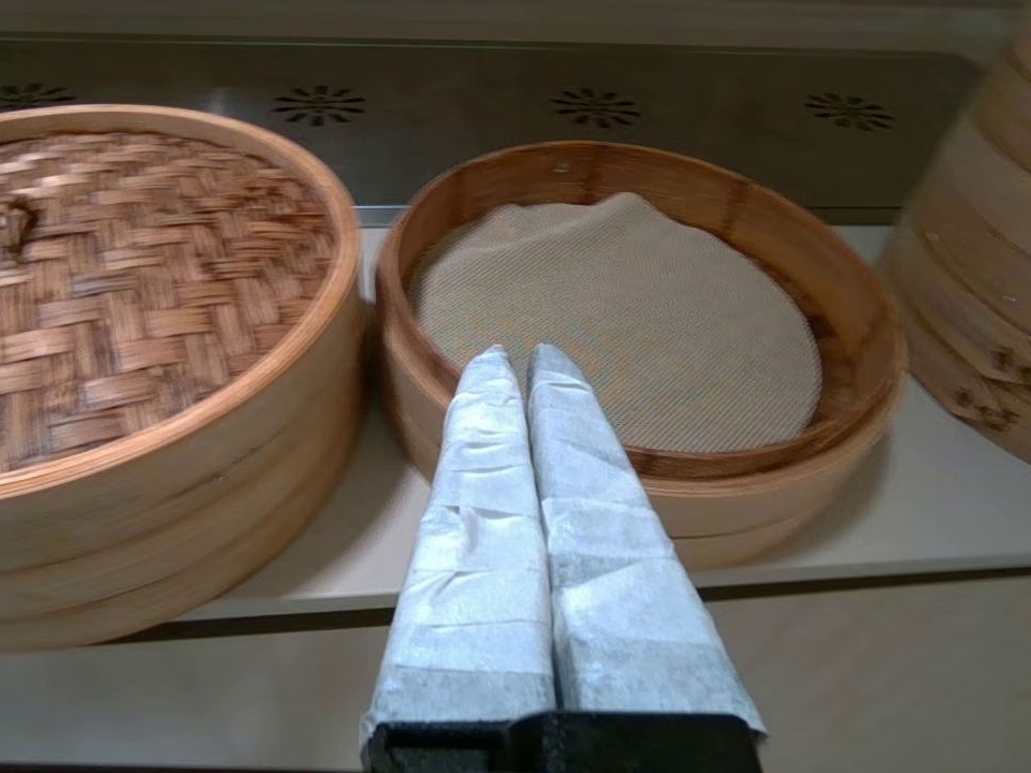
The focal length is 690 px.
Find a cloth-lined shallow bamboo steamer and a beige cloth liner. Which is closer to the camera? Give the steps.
Cloth-lined shallow bamboo steamer: pixel (63, 307), depth ~ 26.8 cm
Beige cloth liner: pixel (604, 280), depth ~ 41.3 cm
Comparison: 26.8 < 41.3
Closer to the camera: cloth-lined shallow bamboo steamer
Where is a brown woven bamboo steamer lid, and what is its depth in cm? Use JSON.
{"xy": [555, 173], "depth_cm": 44.9}
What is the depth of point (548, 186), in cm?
45.4
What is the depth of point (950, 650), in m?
0.410
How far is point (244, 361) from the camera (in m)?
0.264
